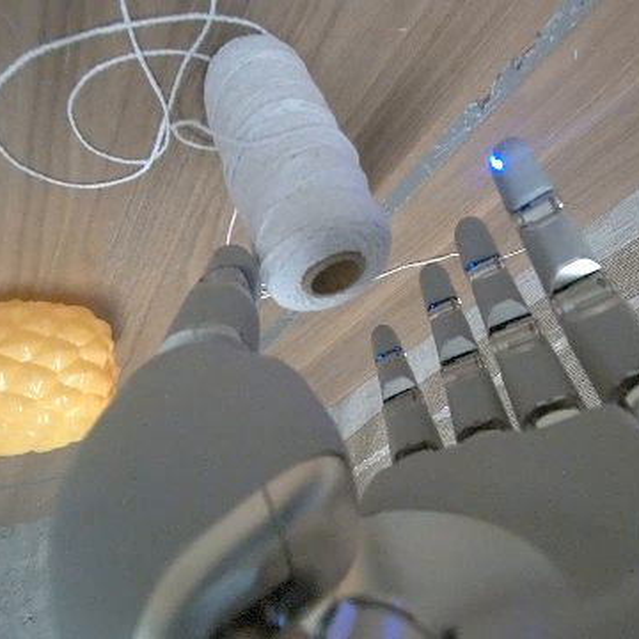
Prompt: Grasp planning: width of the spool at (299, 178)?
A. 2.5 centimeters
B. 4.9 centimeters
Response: B

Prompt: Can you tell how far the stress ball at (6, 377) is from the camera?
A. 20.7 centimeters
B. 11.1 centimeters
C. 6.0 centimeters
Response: A

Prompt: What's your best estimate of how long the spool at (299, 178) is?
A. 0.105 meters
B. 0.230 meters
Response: A

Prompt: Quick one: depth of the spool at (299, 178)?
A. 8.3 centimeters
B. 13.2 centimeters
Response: B

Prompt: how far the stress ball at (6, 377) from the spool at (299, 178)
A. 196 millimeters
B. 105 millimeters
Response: A

